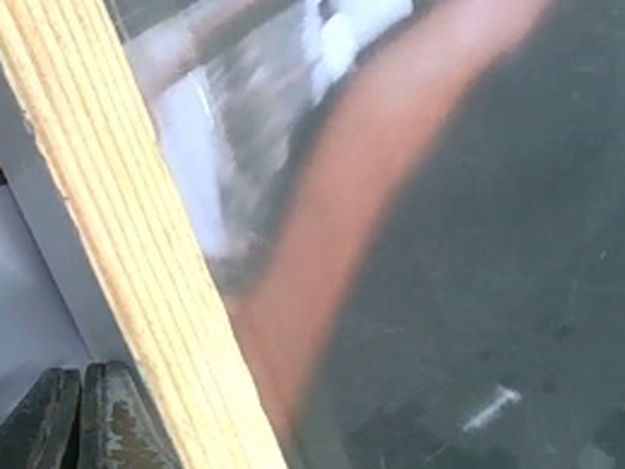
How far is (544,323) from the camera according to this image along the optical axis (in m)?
0.222

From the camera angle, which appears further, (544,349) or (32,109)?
(544,349)

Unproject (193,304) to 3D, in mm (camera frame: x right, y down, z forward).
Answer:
(-19, 11, 160)

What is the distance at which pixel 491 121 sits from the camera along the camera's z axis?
196 mm

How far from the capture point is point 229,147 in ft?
0.534

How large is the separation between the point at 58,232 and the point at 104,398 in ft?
0.097

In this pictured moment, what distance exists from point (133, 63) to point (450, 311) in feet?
0.282

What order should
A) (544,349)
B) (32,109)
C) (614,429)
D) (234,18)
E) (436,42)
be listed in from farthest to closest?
(614,429) → (544,349) → (436,42) → (234,18) → (32,109)

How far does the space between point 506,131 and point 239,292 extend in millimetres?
62

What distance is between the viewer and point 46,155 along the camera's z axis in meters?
0.136

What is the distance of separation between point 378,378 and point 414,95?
0.053 meters

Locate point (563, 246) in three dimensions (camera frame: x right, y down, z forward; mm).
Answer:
(49, 2, 219)

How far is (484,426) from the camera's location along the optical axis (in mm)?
221

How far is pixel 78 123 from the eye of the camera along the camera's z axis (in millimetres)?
139

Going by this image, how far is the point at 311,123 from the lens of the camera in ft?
0.562

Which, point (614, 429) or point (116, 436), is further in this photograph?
point (614, 429)

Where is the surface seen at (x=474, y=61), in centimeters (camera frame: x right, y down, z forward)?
(2.8, -3.1, 18.9)

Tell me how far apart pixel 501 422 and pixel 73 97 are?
0.413 ft

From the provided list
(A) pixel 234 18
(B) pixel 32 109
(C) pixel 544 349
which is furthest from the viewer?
(C) pixel 544 349

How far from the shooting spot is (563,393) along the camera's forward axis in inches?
9.18

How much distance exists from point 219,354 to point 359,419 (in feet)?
0.139

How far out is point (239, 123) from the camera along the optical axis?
0.163m

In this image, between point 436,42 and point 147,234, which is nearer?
point 147,234
